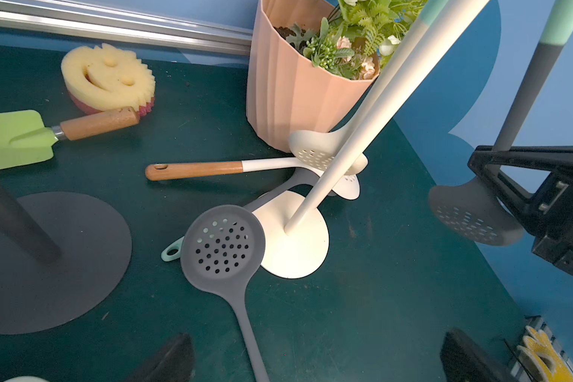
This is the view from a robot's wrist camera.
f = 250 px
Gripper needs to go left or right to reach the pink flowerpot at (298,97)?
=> left
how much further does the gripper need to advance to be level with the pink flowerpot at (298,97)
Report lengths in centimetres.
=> around 30.8 centimetres
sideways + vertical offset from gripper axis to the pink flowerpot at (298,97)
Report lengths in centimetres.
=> left by 2.7 centimetres and up by 3.8 centimetres
